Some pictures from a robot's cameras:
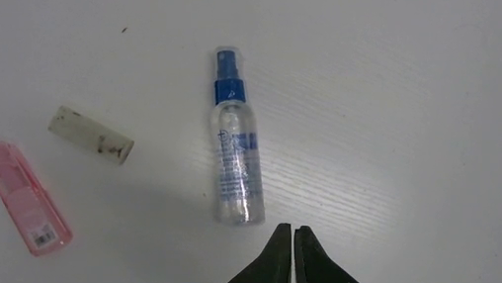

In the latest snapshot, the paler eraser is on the left.
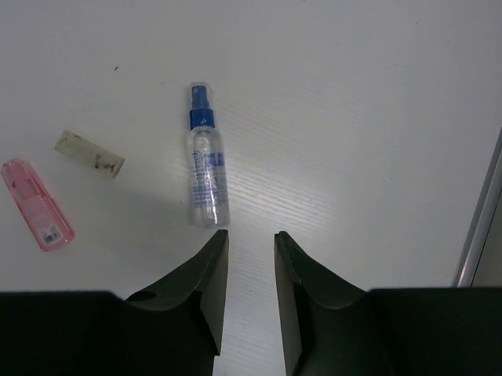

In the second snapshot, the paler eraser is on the left.
